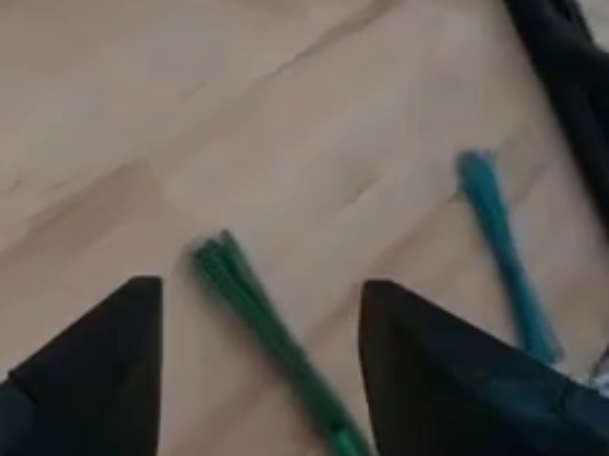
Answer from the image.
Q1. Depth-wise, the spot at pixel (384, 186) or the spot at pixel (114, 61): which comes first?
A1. The spot at pixel (114, 61)

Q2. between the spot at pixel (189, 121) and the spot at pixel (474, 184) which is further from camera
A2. The spot at pixel (474, 184)

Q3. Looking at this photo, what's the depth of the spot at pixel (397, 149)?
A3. 53.9 cm

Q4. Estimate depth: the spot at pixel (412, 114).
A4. 55.7 cm

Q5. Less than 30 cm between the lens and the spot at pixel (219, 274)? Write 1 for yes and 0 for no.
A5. 0

